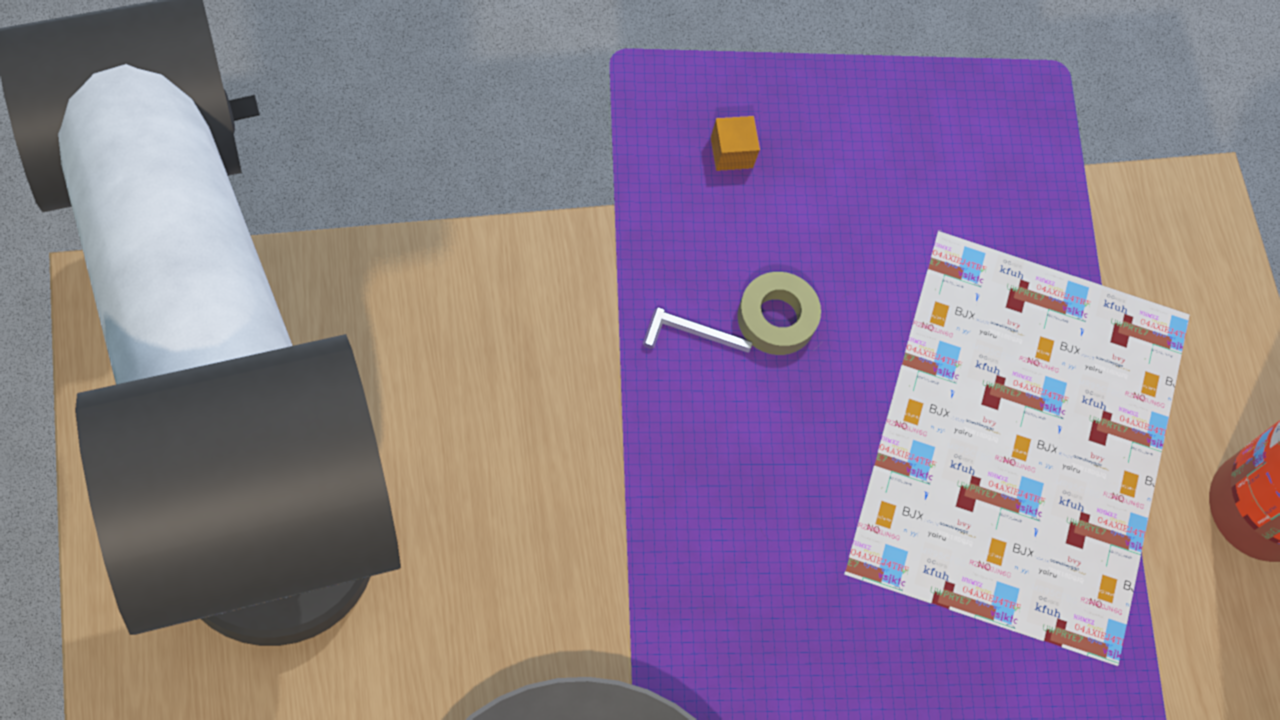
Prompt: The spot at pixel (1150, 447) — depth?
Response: 4.4 ft

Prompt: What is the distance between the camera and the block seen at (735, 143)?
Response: 4.5 ft

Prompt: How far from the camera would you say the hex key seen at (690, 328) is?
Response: 4.4 ft

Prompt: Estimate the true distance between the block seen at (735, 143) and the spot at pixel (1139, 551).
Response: 1.4 ft

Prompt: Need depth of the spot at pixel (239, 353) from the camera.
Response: 2.6 ft

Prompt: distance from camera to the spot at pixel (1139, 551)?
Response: 4.3 ft

